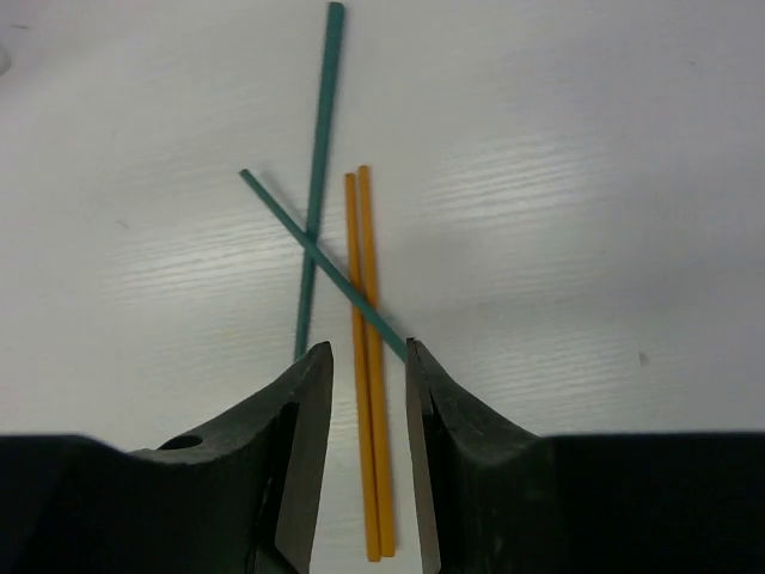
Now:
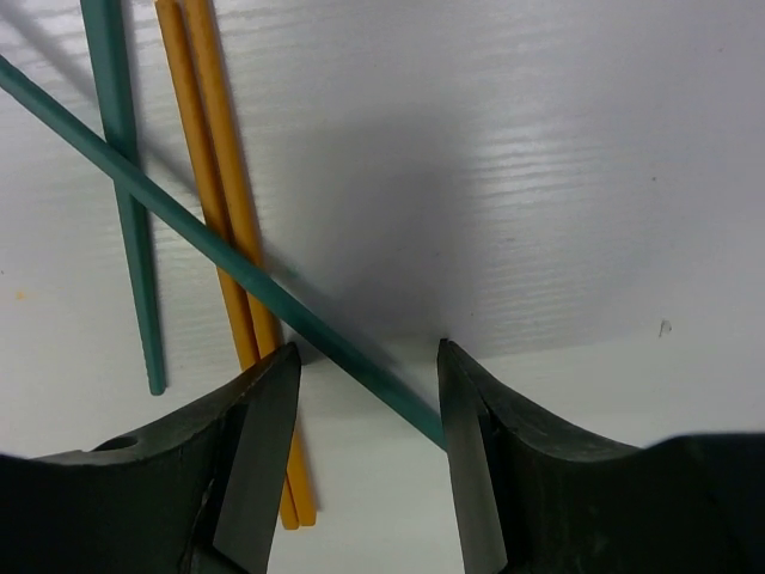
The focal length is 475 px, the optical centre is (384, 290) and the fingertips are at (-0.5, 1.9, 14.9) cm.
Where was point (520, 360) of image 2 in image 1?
[544, 389]
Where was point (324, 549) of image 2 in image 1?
out of view
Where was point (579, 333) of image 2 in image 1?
[582, 365]
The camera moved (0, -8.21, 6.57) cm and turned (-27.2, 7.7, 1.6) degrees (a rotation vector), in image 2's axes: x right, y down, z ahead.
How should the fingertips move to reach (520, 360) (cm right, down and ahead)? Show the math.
In image 1: (544, 389)
Lens distortion: small
With the camera's turn undone = (544, 389) rotated by (27.2, -7.7, -1.6) degrees = (476, 156)
Disparity in y = 156 - 360 = -204 px
Pixels from centre = 156 - 290 = -134 px
Depth = (focal length * move down - pixels from centre * move ahead) / disparity = (475 * (-8.21) - (-134) * 6.57) / (-204) = (-3899.75 - (-880.38)) / (-204) = -3019.37 / (-204) = 14.8 cm
Right of the camera = (x - centre x) * depth / focal length = (520 - 384) * 14.8 / 475 = 4.2 cm
Down from the camera = (y - centre y) * depth / focal length = (360 - 290) * 14.8 / 475 = 2.2 cm
Offset = (right, down, depth) - fingertips = (4.2, 2.2, 14.8) - (-0.5, 1.9, 14.9) = (4.7, 0.3, -0.1) cm
Between the fingers? maybe
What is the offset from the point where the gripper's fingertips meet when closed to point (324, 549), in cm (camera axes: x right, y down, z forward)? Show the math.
In image 1: out of view, so can't triangulate
Depth: about 20.4 cm
Right of the camera: about -2.6 cm
Down from the camera: about 11.3 cm
Offset = (right, down, depth) - fingertips = (-2.6, 11.3, 20.4) - (-0.5, 1.9, 14.9) = (-2.1, 9.4, 5.5) cm
Between the fingers? no
